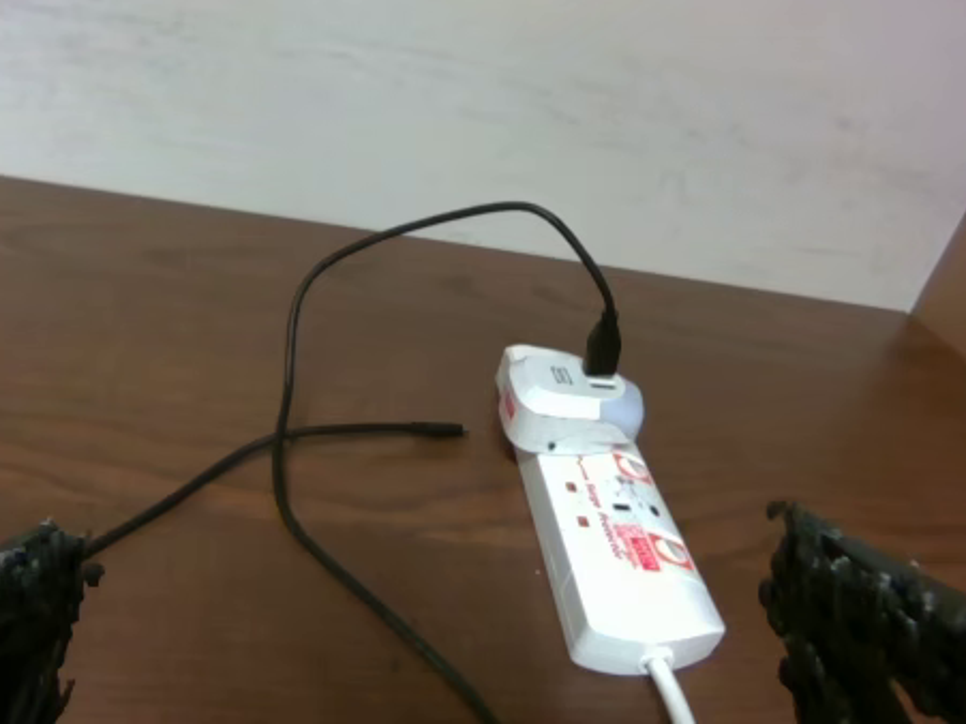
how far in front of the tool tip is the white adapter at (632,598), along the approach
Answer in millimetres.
~138 mm
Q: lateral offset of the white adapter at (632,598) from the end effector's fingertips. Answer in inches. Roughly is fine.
right: 4 in
